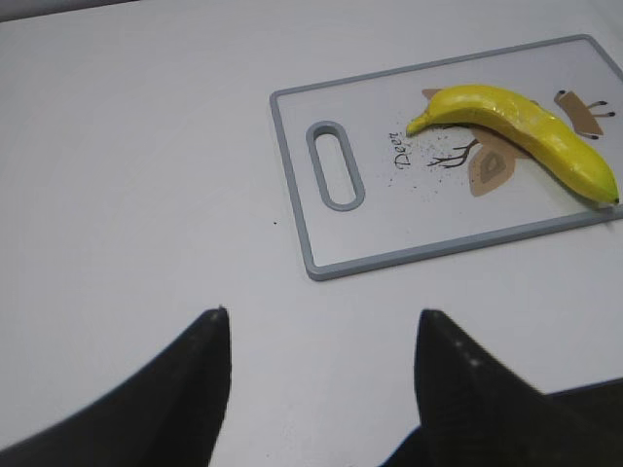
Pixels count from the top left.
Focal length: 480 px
Which vertical way does the arm shift, in its camera's picture, to aim straight at the plastic banana? -> To point right at the plastic banana, the image-frame shift for the gripper is up.
With 40 cm more along my pointing direction, would I still be short of the plastic banana? -> no
distance left right from fingers to the plastic banana? -> With respect to the gripper tips, the lateral displacement of the plastic banana is 15.7 cm to the right.
